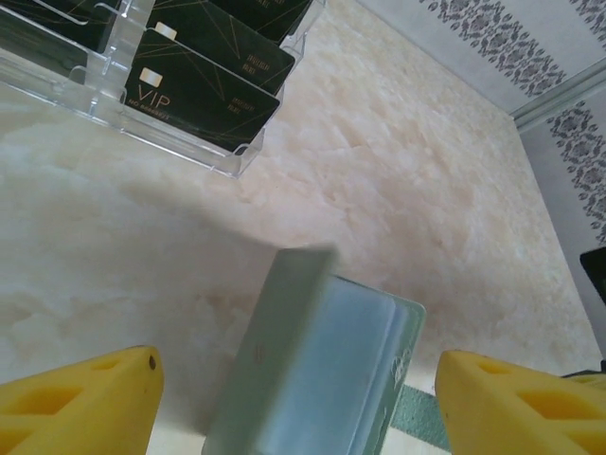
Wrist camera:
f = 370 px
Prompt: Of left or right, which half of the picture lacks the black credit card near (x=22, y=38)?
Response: right

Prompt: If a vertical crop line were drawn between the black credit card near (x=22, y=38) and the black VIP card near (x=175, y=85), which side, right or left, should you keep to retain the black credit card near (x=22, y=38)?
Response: left

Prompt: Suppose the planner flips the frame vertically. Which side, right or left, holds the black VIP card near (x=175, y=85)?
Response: left

